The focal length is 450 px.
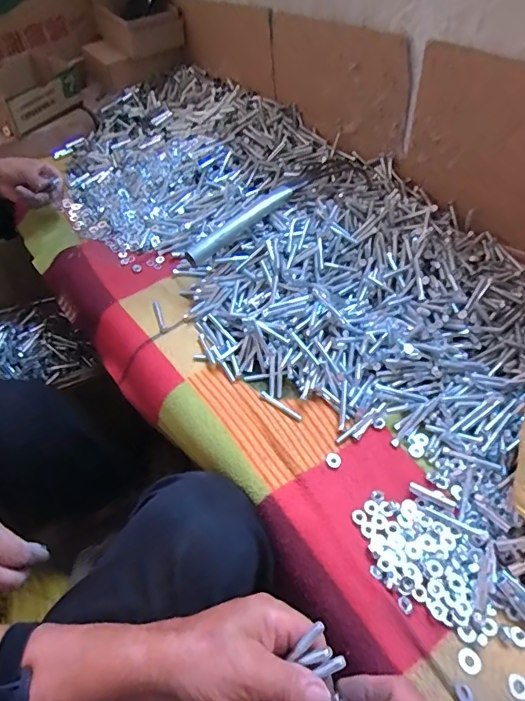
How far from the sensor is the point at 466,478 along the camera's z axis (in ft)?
1.54

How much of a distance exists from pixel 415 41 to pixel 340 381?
43.3cm

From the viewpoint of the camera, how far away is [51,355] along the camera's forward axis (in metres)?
0.82

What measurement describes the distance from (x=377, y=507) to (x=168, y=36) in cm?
95.3

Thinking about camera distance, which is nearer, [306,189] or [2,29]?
[306,189]

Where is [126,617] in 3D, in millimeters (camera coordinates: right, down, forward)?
(-107, 208, 354)

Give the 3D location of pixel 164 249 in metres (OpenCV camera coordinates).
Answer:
(-0.155, -0.161, 0.709)

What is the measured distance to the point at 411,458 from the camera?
50.2 cm

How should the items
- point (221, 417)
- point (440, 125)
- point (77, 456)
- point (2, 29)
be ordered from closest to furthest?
point (221, 417) → point (440, 125) → point (77, 456) → point (2, 29)

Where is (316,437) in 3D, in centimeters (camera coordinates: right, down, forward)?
(6.0, 9.8, 52.0)

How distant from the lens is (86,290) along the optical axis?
2.435ft

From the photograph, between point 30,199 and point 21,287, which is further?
point 21,287

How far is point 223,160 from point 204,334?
34.3cm

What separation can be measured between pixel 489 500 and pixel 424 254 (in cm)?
29.4

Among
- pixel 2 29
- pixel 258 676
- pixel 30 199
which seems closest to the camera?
pixel 258 676

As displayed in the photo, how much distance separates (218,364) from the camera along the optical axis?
1.873ft

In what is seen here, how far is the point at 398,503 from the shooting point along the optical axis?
0.47 metres

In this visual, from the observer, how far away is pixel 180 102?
91.0 centimetres

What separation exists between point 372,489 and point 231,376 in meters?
0.21

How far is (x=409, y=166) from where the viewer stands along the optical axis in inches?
26.45

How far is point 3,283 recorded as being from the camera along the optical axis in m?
0.96

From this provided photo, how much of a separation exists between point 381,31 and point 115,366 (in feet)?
1.84

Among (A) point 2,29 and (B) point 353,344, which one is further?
(A) point 2,29
